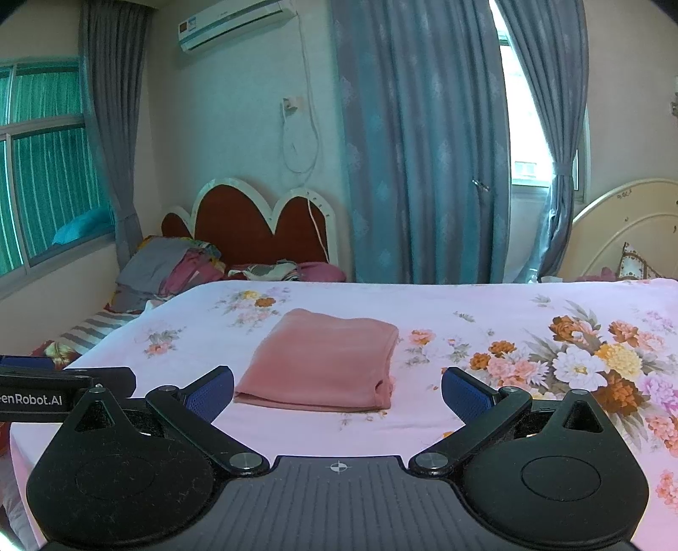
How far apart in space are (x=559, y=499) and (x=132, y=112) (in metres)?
2.565

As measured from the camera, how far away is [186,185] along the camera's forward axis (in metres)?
1.909

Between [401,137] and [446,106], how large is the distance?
0.288m

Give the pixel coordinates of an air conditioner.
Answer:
[237,21]

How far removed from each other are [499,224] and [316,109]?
1138mm

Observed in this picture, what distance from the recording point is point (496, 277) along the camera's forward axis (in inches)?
57.84

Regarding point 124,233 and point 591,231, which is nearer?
point 591,231

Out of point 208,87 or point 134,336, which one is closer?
point 134,336

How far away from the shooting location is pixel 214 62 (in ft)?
5.091

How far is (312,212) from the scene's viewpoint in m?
1.708

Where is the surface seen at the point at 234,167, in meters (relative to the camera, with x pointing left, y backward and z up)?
(0.615, -1.769, 0.770)

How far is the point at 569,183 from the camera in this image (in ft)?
3.837

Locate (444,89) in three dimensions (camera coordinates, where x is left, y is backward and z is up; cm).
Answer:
(-54.1, -123.1, 98.7)

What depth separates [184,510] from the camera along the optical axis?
1.53 inches

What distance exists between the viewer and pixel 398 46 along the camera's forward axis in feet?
3.928

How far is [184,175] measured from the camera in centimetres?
188.9

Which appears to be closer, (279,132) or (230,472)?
(230,472)

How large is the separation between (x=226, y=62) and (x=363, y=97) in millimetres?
983
